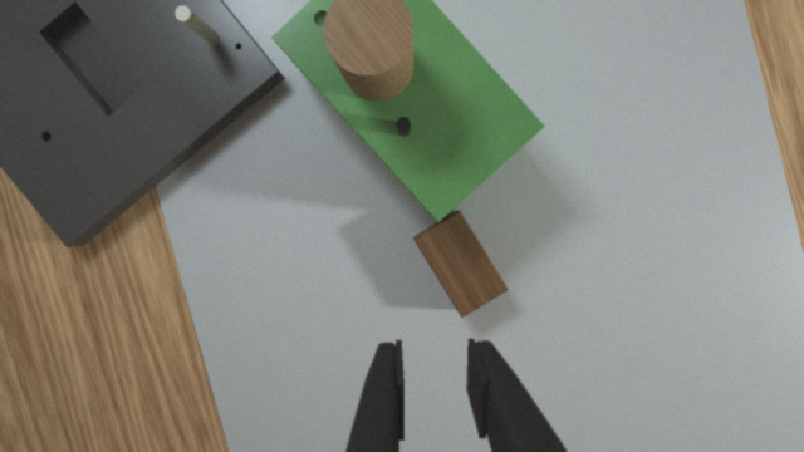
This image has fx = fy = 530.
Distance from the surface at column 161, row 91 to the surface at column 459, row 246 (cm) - 21.4 centimetres
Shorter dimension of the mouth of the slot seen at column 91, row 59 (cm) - 3.1 centimetres
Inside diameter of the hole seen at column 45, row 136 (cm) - 0.7 centimetres
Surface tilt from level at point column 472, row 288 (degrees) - 0 degrees
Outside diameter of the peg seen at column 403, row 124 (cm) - 0.7 centimetres
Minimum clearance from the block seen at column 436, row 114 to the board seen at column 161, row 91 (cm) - 1.1 centimetres
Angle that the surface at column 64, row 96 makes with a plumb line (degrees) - 90 degrees
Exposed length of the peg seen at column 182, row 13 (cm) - 4.4 centimetres
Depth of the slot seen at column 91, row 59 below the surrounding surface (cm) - 1.5 centimetres
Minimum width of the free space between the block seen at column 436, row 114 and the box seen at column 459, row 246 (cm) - 0.3 centimetres
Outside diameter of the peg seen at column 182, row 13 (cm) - 0.9 centimetres
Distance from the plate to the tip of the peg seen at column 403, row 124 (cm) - 2.0 centimetres
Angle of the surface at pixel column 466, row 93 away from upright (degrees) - 90 degrees
